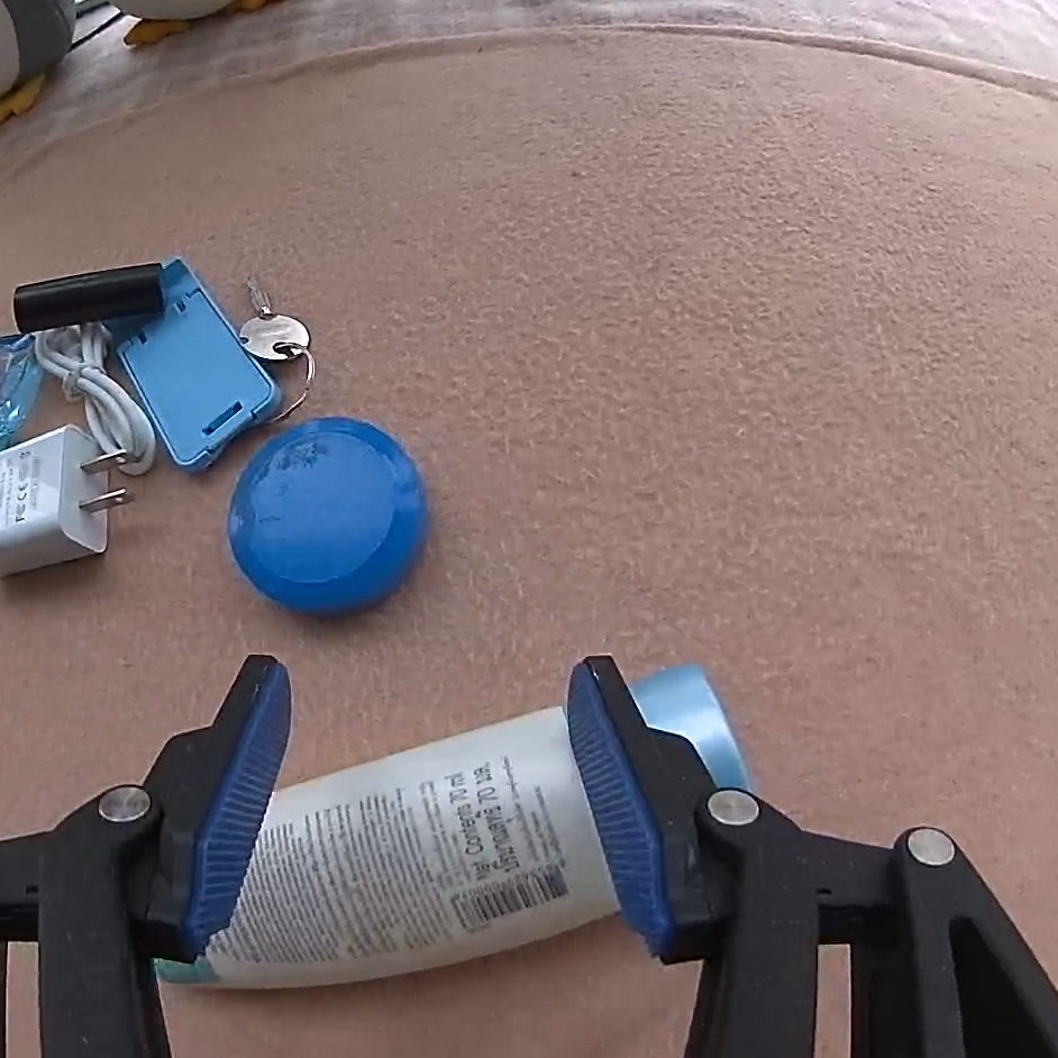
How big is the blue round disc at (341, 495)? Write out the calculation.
Physical size ≈ 4.9 cm
Edges: (277, 604), (381, 430)
Apparent size = √((381 − 277)² + (604 − 430)²) = 203 px
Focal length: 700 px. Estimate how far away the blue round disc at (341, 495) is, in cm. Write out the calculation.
Depth = focal length × physical size / apparent size = 700 × 4.9 / 203 = 16.9 cm
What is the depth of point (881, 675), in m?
0.136
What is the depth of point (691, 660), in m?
0.148
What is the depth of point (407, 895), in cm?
11.3
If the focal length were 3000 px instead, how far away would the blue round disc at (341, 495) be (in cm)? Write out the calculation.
Depth = focal length × physical size / apparent size = 3000 × 4.9 / 203 = 72.4 cm
